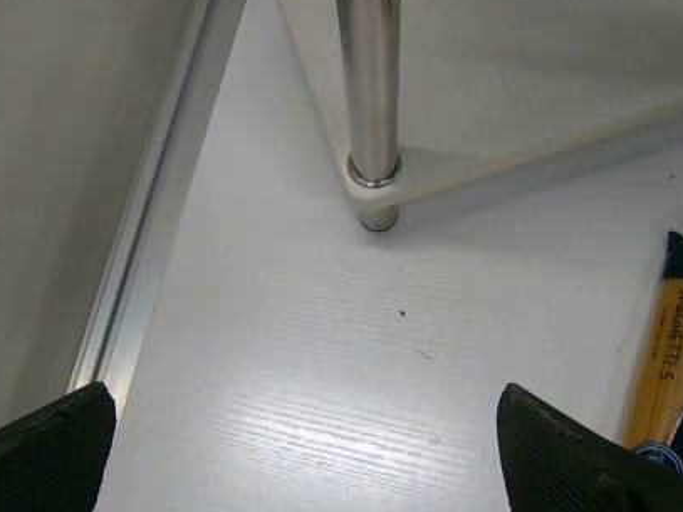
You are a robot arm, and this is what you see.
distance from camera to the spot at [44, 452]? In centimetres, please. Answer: 11.1
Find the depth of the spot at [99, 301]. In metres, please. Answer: 0.438
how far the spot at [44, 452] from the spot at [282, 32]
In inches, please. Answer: 16.7
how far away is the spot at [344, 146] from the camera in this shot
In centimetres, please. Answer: 37.2
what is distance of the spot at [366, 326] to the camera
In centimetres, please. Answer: 40.6
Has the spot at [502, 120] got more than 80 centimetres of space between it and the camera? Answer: no
